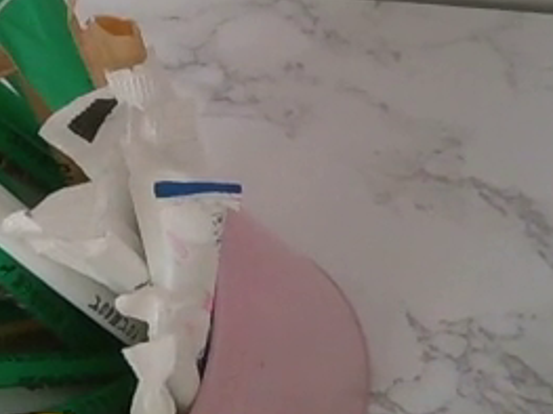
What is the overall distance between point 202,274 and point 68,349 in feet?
0.314

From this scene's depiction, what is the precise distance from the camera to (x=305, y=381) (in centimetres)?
24.0

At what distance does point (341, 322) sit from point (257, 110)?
10.8 cm

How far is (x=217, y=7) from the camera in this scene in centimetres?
38.5

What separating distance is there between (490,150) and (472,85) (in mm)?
28

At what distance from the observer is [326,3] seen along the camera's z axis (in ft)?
1.208

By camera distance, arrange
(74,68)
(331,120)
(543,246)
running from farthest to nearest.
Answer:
(331,120) > (543,246) > (74,68)

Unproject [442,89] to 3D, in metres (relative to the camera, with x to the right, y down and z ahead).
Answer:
(0.065, -0.048, 0.343)

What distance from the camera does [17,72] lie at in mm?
149

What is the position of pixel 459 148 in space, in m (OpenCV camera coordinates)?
(0.069, -0.023, 0.334)

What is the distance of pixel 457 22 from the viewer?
348 mm

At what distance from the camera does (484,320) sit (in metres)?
0.315

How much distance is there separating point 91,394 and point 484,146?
0.191 metres

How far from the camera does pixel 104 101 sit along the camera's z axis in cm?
12.8

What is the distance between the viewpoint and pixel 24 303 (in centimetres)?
19.7

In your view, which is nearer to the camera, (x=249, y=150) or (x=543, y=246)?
(x=543, y=246)

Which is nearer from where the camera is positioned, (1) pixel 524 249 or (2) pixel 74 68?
(2) pixel 74 68
